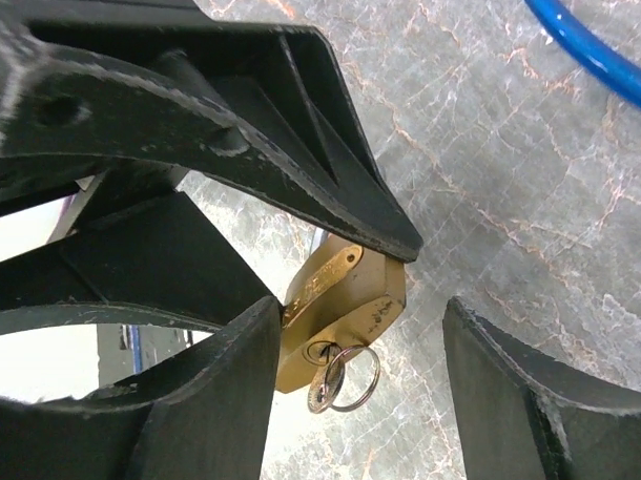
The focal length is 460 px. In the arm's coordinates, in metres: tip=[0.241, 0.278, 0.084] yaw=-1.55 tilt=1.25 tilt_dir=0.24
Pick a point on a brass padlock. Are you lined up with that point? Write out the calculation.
Brass padlock: pixel (345, 298)
Where the gripper would land, going straight down: (361, 304)
Gap right in the image ≈ -0.003 m
Gap up in the image ≈ 0.001 m
Image right, in the arm's axes = (cos(yaw), sin(yaw)) = (cos(-1.55), sin(-1.55)) = (0.021, -1.000)
Image up, in the arm's axes = (-sin(yaw), cos(yaw)) = (1.000, 0.021)
Move = gap right × image right + gap up × image up = -0.003 × (0.021, -1.000) + 0.001 × (1.000, 0.021) = (0.001, 0.003) m
Target = tip + move = (0.241, 0.278) + (0.001, 0.003) = (0.242, 0.281) m
Distance to move = √(0.001² + 0.003²) = 0.003 m
Lined up (within 0.02 m)? 0.003 < 0.02, so yes
